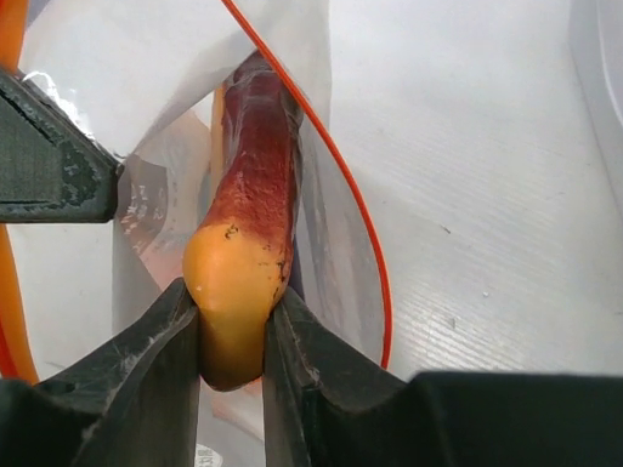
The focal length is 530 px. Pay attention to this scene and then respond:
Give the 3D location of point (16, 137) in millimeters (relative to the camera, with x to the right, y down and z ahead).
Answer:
(-70, -23, 116)

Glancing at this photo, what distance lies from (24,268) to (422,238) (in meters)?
0.340

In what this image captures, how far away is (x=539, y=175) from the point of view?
1.204 feet

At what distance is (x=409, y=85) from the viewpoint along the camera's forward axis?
413 mm

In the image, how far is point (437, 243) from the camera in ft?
1.204

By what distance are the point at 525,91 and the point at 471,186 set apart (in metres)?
0.080

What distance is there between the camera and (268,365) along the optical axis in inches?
4.95

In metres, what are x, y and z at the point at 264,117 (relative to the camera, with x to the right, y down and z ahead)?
(-0.015, -0.035, 0.158)

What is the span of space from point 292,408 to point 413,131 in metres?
0.337

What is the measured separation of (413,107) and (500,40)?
3.14 inches

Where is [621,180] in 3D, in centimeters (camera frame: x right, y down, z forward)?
(17.4, -3.0, 32.1)

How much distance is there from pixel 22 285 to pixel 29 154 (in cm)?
37.8

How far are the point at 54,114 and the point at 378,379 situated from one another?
95 millimetres

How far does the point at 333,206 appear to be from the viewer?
1.282ft

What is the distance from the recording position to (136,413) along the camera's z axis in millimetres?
64

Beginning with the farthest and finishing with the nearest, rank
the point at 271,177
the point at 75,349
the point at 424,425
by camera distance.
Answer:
the point at 75,349, the point at 271,177, the point at 424,425

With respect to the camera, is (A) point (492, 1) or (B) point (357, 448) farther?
(A) point (492, 1)

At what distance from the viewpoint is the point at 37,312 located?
1.389 ft

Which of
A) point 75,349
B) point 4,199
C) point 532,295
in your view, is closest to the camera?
point 4,199

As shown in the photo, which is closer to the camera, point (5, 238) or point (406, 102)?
point (5, 238)

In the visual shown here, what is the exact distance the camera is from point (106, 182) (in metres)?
0.119

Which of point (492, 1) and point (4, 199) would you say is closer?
point (4, 199)

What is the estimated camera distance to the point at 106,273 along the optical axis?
42.2 cm
